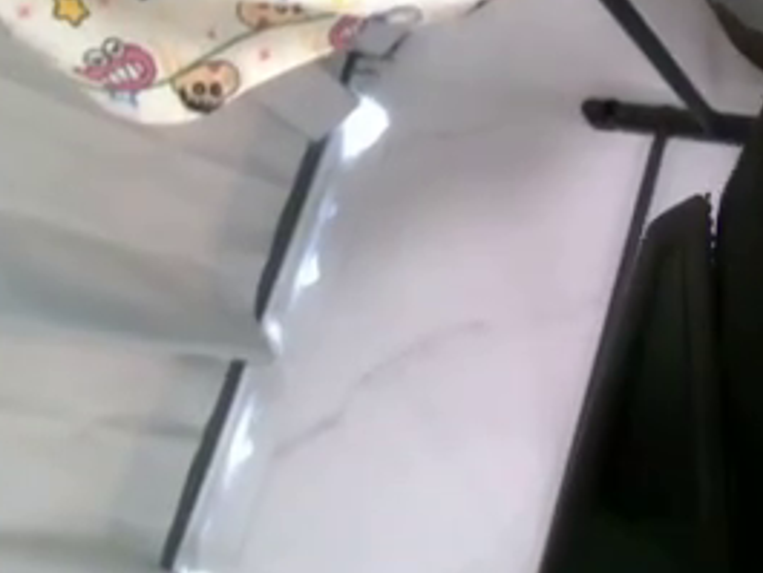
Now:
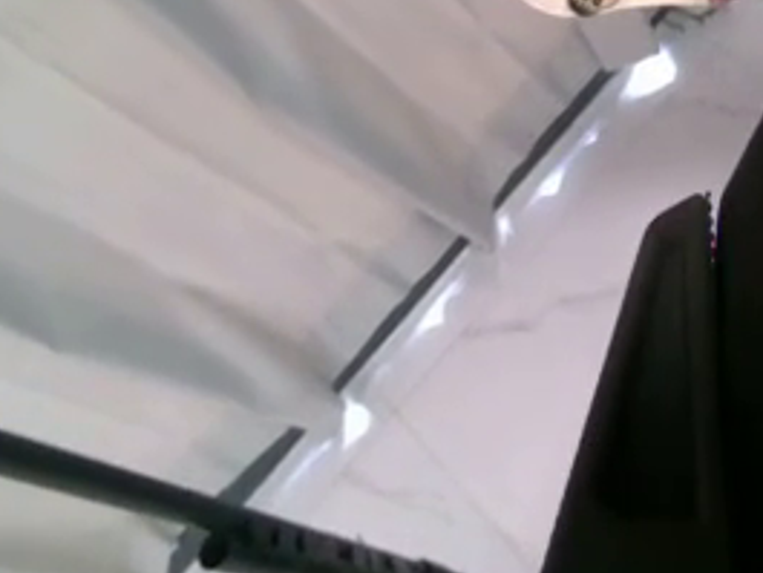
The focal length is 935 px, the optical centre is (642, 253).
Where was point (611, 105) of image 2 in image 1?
[336, 171]
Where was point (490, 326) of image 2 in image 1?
[299, 436]
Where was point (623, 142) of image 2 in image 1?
[361, 203]
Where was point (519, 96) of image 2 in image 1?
[237, 198]
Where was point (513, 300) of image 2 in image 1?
[313, 400]
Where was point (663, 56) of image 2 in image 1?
[367, 104]
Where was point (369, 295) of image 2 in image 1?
[159, 457]
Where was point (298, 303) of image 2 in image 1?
[84, 499]
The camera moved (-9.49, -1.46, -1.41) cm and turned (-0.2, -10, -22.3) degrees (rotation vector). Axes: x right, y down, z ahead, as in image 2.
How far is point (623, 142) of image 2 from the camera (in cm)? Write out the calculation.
Match in image 1: (361, 203)
Lens distortion: small
With the camera's turn undone = (361, 203) rotated by (0.2, 10, 22.3) degrees = (566, 133)
Parallax in x = 566 - 623 = -57 px
Pixels from centre = 566 - 642 = -76 px
Depth = (focal length × move right - pixels from centre × move ahead) / parallax = (935 × (-9.49) - (-76) × (-1.41)) / (-57) = (-8873.15 - 107.16) / (-57) = -8980.31 / (-57) = 157.5 cm
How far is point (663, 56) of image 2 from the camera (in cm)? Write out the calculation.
Match in image 1: (367, 104)
Lens distortion: small
With the camera's turn undone = (367, 104) rotated by (0.2, 10, 22.3) degrees = (608, 45)
Parallax in x = 608 - 663 = -55 px
Pixels from centre = 608 - 642 = -34 px
Depth = (focal length × move right - pixels from centre × move ahead) / parallax = (935 × (-9.49) - (-34) × (-1.41)) / (-55) = (-8873.15 - 47.94) / (-55) = -8921.09 / (-55) = 162.2 cm
